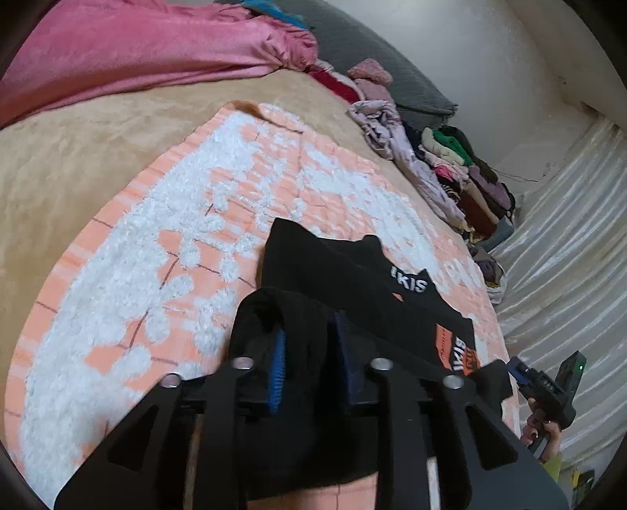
<question>Distance between the point at (x=309, y=106) and the point at (x=206, y=334) please
(in cm)</question>
<answer>74.4 cm.</answer>
<question>Which of the point at (x=434, y=315) and the point at (x=377, y=59) is at the front, depth-wise?</question>
<answer>The point at (x=434, y=315).</answer>
<question>From the camera's viewpoint, is the point at (x=309, y=106) closer in than the point at (x=437, y=294)?</question>
<answer>No.</answer>
<question>Let me know the depth of the point at (x=206, y=334). (in cm)</question>
<answer>13.9 cm.</answer>
<question>Estimate depth: the point at (x=449, y=138). (in cm)</question>
<answer>144.7 cm.</answer>
<question>Based on this photo, what's the distance between the point at (x=462, y=337) and the point at (x=377, y=59)? (in cm)</question>
<answer>195.6 cm.</answer>
